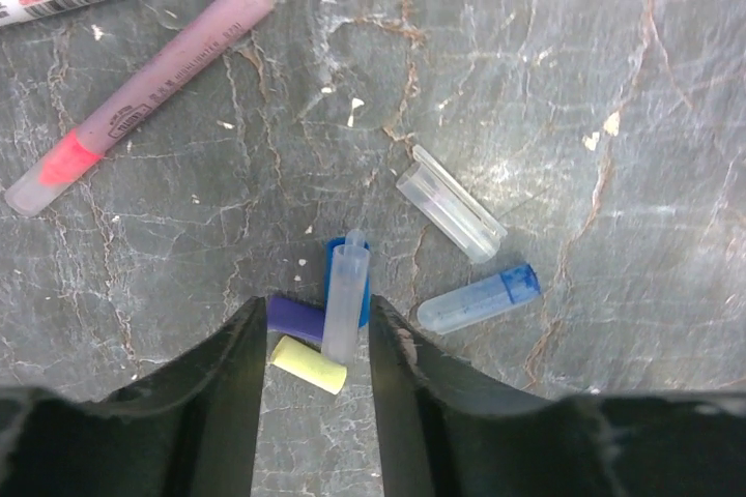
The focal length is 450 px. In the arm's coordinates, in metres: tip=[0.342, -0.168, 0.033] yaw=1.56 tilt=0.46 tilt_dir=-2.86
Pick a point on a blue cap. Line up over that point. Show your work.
Blue cap: pixel (339, 240)
Where the gripper would land: (325, 274)
Offset right in the picture ~ 0.005 m
Offset up in the picture ~ 0.014 m
Picture right, in the arm's axes = (cos(yaw), sin(yaw)) = (cos(1.56), sin(1.56)) = (0.011, 1.000)
Picture up, in the arm's axes = (-sin(yaw), cos(yaw)) = (-1.000, 0.011)
Move = offset right * picture right + offset up * picture up = 0.005 * (0.011, 1.000) + 0.014 * (-1.000, 0.011) = (-0.014, 0.005) m
Goal = tip + move = (0.342, -0.168) + (-0.014, 0.005) = (0.328, -0.163) m
Distance to move = sqrt((-0.014)**2 + 0.005**2) = 0.015 m
Lined up before the move (within 0.02 m)? 0.015 < 0.02, so yes
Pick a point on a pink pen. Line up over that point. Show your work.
Pink pen: pixel (82, 147)
Where the gripper would land: (325, 274)
Offset right in the picture ~ -0.078 m
Offset up in the picture ~ 0.049 m
Picture right, in the arm's axes = (cos(yaw), sin(yaw)) = (cos(1.56), sin(1.56)) = (0.011, 1.000)
Picture up, in the arm's axes = (-sin(yaw), cos(yaw)) = (-1.000, 0.011)
Move = offset right * picture right + offset up * picture up = -0.078 * (0.011, 1.000) + 0.049 * (-1.000, 0.011) = (-0.050, -0.077) m
Goal = tip + move = (0.342, -0.168) + (-0.050, -0.077) = (0.292, -0.245) m
Distance to move = sqrt((-0.050)**2 + (-0.077)**2) = 0.092 m
Lined up before the move (within 0.02 m)? 0.092 >= 0.02, so no
